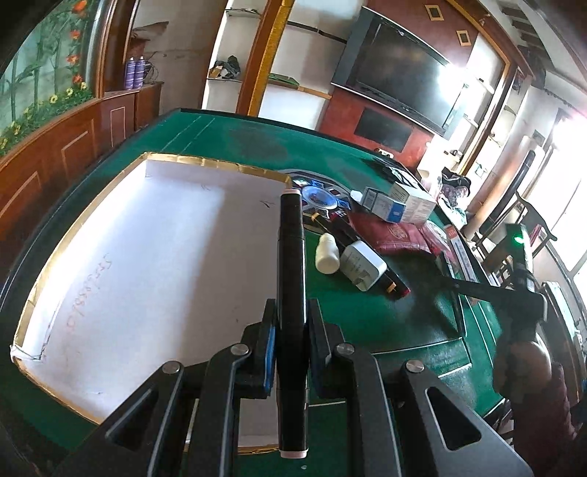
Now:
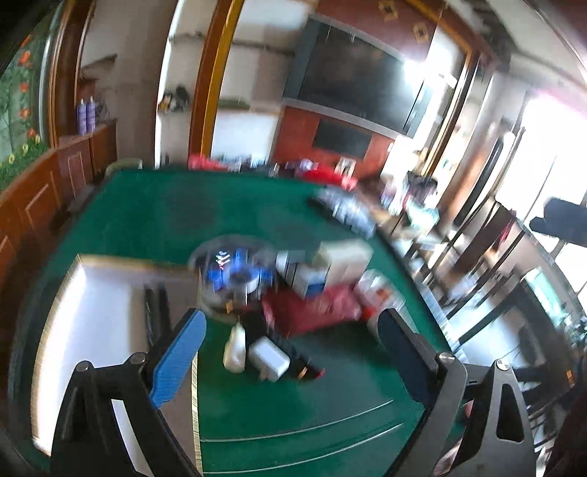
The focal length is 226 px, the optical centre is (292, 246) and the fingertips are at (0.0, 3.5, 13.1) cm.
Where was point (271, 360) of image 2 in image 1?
[372, 259]
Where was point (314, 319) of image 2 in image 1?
[395, 241]
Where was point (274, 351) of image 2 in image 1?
[370, 253]
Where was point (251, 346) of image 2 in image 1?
[347, 247]
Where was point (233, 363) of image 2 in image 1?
[329, 260]
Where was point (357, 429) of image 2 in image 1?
[442, 358]
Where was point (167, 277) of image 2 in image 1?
[250, 180]
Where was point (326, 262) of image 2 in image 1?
[402, 196]
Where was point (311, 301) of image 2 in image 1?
[391, 225]
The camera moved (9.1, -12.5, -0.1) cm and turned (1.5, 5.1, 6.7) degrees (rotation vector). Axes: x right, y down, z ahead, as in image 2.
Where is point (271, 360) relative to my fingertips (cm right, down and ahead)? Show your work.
Same point in image 1: (372, 259)
Lens distortion: too large to triangulate
Estimated depth ≈ 25.1 cm
Right of the camera ≈ -2.5 cm
Down from the camera ≈ 14.1 cm
Offset = (right, down, depth) - fingertips = (-2.5, 14.1, 25.1) - (0.0, 3.5, 13.1) = (-2.5, 10.6, 12.0) cm
Between the fingers? no
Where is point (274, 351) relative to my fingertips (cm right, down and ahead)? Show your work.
Same point in image 1: (370, 253)
Lens distortion: too large to triangulate
Estimated depth ≈ 26.2 cm
Right of the camera ≈ -2.2 cm
Down from the camera ≈ 13.2 cm
Offset = (right, down, depth) - fingertips = (-2.2, 13.2, 26.2) - (0.0, 3.5, 13.1) = (-2.2, 9.7, 13.1) cm
Between the fingers? no
